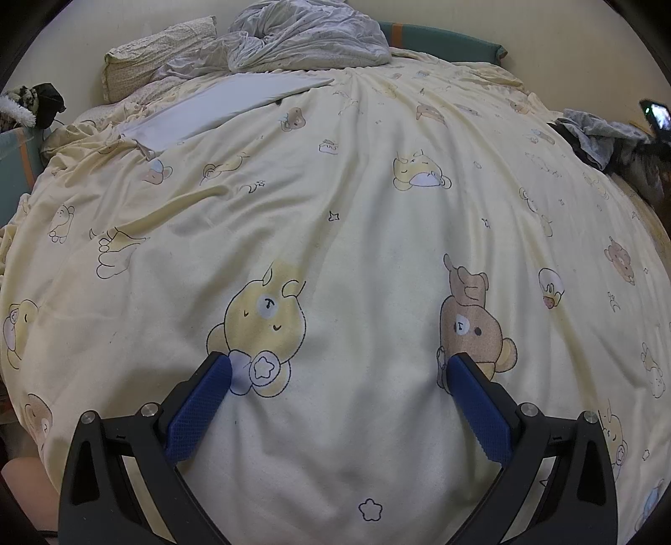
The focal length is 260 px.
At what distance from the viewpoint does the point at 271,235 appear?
14.0 cm

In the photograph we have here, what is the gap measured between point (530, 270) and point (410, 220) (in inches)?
3.36

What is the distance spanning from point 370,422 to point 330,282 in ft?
0.215

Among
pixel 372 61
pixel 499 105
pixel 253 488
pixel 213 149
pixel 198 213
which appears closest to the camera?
pixel 253 488

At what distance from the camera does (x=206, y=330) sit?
0.105 m

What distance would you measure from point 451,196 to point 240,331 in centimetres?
16.2

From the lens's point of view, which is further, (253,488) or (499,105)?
(499,105)

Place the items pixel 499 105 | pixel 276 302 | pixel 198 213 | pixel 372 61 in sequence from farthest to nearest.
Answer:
pixel 372 61, pixel 499 105, pixel 198 213, pixel 276 302

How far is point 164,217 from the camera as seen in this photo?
5.89 inches

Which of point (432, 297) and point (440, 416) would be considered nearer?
point (440, 416)

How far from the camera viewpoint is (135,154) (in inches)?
9.39

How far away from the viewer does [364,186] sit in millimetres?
171

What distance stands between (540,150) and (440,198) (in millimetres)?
296

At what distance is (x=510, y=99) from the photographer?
1.552 feet

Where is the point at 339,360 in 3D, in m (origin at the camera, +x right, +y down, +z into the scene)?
(0.001, 0.032, 0.101)

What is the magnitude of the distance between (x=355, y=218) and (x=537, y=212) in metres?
0.166

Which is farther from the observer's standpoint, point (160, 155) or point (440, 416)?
point (160, 155)

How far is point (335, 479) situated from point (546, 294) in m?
0.150

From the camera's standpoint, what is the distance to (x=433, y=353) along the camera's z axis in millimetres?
102

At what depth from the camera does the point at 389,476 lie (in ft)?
0.240

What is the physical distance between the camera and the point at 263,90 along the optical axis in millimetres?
364

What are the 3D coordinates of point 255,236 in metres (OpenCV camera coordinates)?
(-0.045, -0.025, 0.139)

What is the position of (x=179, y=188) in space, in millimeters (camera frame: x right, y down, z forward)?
(-134, -79, 182)
